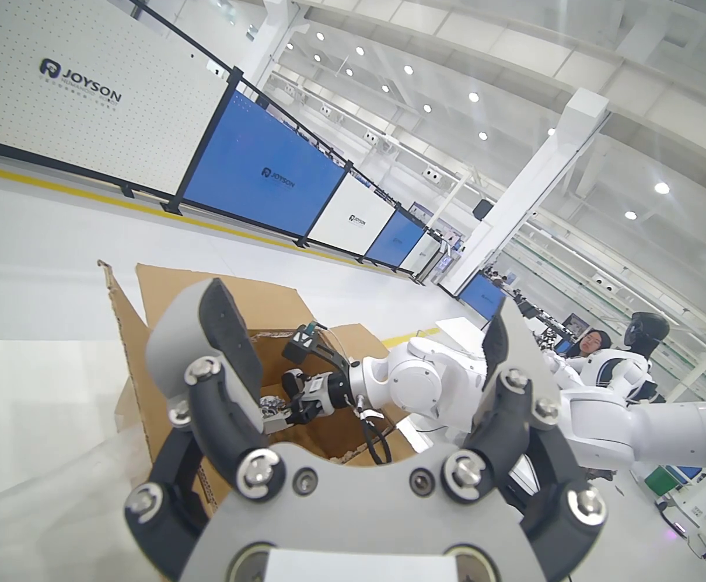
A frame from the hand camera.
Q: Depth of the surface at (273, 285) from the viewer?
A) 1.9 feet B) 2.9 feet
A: A) 1.9 feet
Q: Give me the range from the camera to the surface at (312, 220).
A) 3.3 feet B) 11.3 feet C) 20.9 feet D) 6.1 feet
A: B) 11.3 feet
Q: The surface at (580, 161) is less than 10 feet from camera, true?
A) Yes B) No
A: B) No
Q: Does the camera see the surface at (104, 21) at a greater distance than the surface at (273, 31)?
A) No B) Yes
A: A) No
